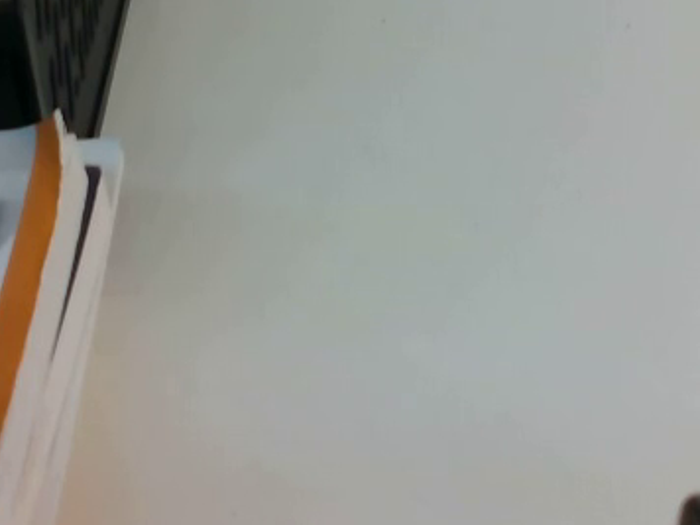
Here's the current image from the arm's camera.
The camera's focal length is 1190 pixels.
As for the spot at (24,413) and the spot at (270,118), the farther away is the spot at (270,118).
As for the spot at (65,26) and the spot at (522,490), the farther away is the spot at (65,26).
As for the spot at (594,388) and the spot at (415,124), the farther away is the spot at (415,124).
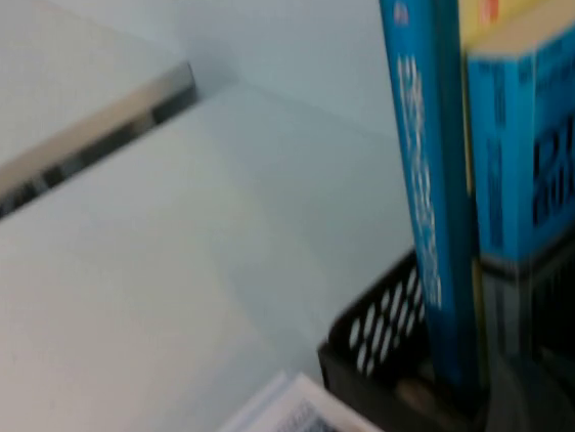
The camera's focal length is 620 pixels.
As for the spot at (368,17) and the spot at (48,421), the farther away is the spot at (368,17).
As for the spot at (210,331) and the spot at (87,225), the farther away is the spot at (87,225).
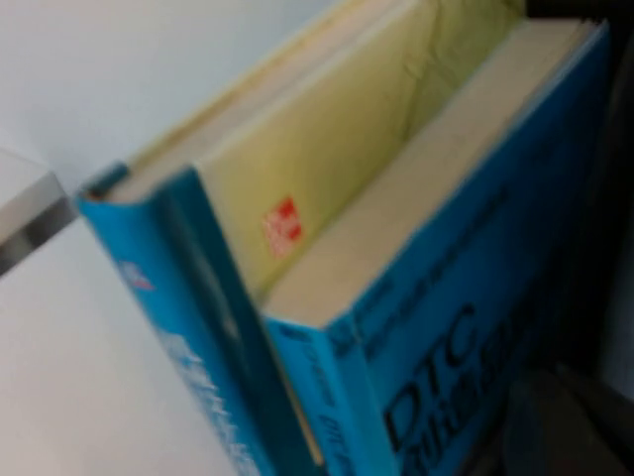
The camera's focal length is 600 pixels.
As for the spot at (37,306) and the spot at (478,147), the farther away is the spot at (37,306).
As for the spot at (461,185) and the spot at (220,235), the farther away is the spot at (461,185).
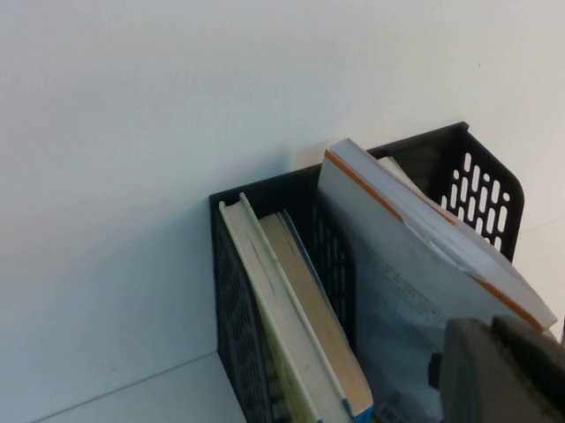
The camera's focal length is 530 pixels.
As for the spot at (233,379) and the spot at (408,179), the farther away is the spot at (233,379).
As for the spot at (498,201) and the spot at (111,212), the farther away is the spot at (498,201).
